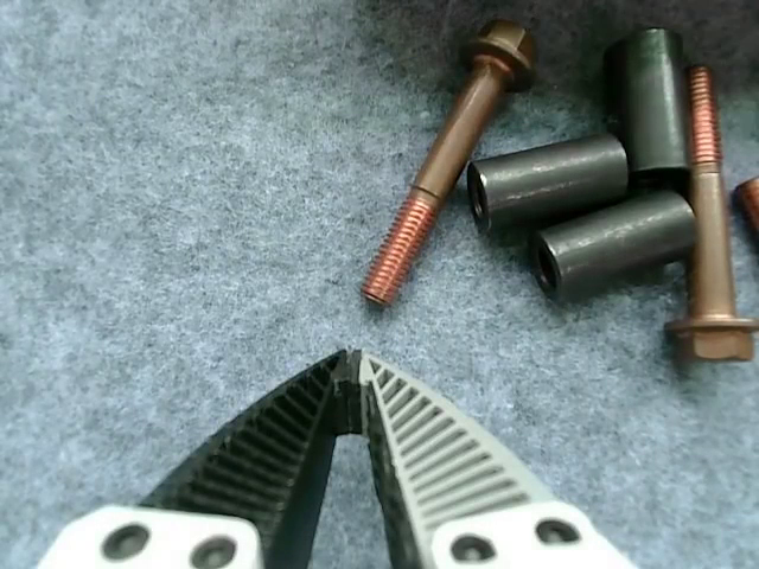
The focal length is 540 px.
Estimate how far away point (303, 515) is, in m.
0.092
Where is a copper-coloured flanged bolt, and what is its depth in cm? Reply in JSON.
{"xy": [713, 334], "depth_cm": 11.7}
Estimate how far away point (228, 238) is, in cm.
12.5
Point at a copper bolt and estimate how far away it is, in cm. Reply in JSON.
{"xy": [499, 56], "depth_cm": 12.2}
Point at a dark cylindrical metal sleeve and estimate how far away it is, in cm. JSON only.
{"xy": [573, 177], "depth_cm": 11.6}
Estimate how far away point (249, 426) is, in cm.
9.5
